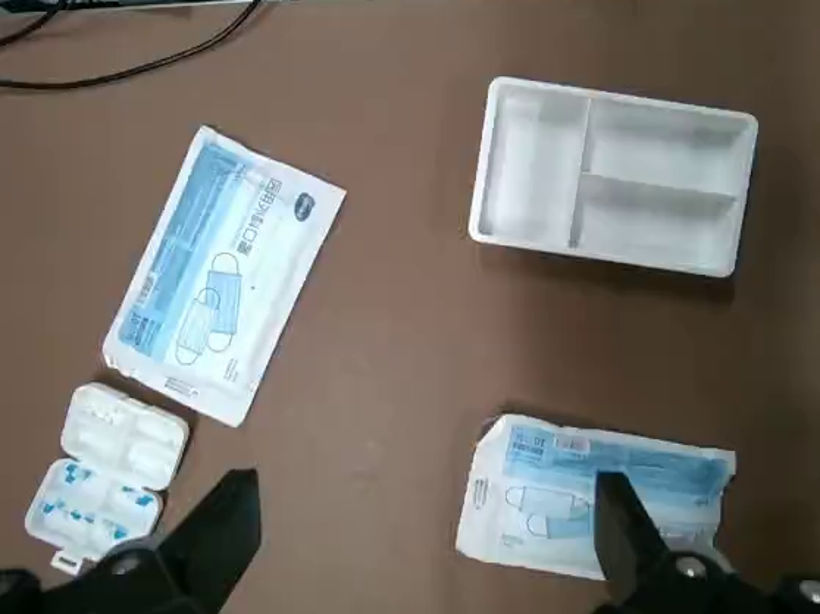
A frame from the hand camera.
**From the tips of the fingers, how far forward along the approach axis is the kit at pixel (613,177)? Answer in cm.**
Estimated 39 cm.

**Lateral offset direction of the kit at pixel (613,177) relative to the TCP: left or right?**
Right, no doubt.

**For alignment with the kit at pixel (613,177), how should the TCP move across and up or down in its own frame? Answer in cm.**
Shift 14 cm right and 11 cm up.

